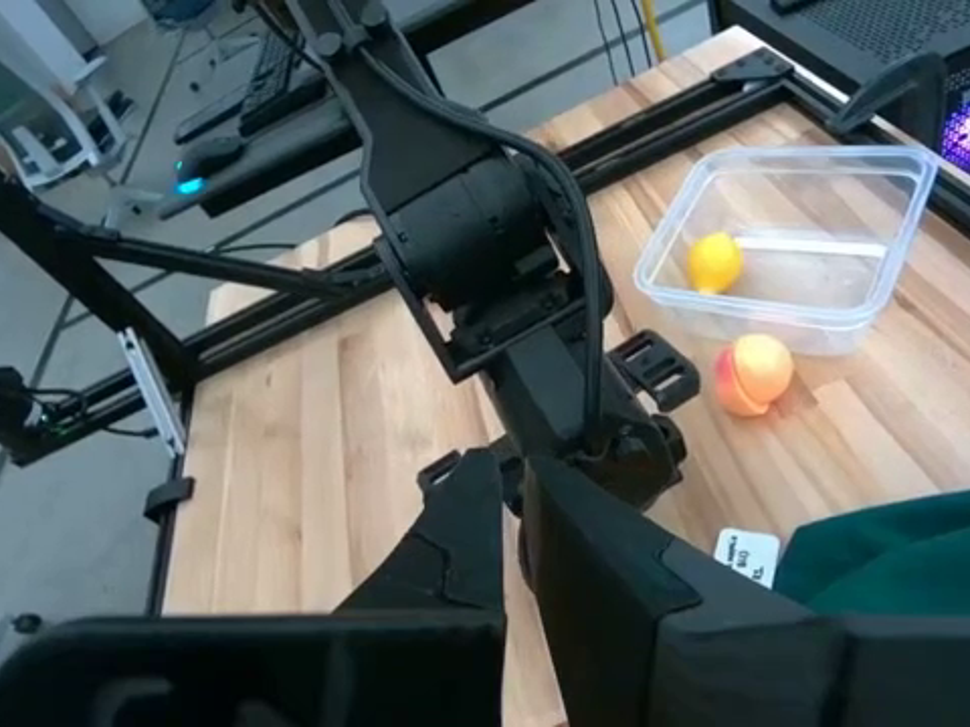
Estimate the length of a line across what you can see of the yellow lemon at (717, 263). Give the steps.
Actual span ≈ 4.1 cm
Edges: (688, 263), (742, 263)
Span in pixels = 742 - 688 = 54 px
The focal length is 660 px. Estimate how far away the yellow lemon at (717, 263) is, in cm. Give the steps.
Distance from the camera = focal length · actual span / span in pixels = 660 · 4.1 / 54 = 50.1 cm
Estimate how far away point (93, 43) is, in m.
4.835
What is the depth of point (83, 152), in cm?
341.4
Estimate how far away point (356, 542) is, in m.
0.545
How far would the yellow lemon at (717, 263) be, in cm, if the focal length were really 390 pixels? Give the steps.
Distance from the camera = focal length · actual span / span in pixels = 390 · 4.1 / 54 = 29.6 cm
